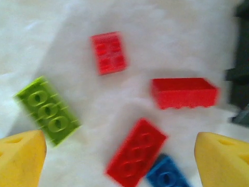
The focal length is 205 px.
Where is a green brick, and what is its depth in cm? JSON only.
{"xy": [47, 110], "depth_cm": 20.0}
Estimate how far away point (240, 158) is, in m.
0.067
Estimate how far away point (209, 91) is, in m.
0.206
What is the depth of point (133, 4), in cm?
26.0
